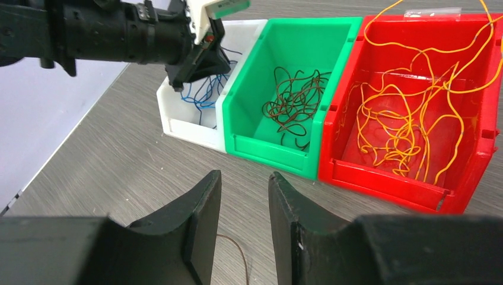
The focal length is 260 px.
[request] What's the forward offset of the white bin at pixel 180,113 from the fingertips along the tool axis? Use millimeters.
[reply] Still 208mm.
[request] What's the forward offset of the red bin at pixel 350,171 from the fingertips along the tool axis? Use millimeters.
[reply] Still 55mm.
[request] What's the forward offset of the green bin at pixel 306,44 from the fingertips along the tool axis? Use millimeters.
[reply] Still 235mm.
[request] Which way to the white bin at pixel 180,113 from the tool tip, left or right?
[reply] Should be left.
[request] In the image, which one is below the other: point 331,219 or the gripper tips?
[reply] In the image, point 331,219 is below the gripper tips.
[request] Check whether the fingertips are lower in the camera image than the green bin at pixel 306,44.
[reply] Yes.
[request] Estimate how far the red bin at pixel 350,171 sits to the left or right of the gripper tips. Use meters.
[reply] Probably 0.100m to the right.
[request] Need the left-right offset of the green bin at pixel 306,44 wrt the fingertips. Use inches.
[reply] I'd say 3.2in to the right.
